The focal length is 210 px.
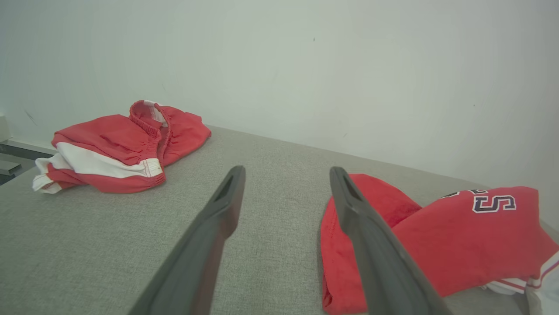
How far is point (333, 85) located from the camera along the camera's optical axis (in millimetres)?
641

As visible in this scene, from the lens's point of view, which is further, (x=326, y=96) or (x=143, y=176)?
(x=326, y=96)

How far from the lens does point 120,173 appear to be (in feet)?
0.84

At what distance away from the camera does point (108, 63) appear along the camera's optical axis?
602 mm

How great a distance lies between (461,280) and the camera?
224 millimetres

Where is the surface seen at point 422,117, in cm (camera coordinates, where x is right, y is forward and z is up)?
(46.3, 69.1, 10.6)

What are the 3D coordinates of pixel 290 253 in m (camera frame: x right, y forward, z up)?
(0.012, 0.234, -0.112)

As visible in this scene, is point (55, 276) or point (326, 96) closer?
point (55, 276)

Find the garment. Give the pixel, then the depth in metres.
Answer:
(437, 236), 0.254 metres

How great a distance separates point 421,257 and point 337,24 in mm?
572

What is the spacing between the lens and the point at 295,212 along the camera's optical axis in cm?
28.3

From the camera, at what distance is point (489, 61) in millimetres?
619

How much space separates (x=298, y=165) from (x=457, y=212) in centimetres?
23.7

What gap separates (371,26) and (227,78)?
16.75 inches

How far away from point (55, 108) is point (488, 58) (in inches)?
53.32

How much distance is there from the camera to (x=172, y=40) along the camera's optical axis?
58.2 centimetres

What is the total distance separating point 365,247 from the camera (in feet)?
0.23

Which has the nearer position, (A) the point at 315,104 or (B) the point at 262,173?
(B) the point at 262,173
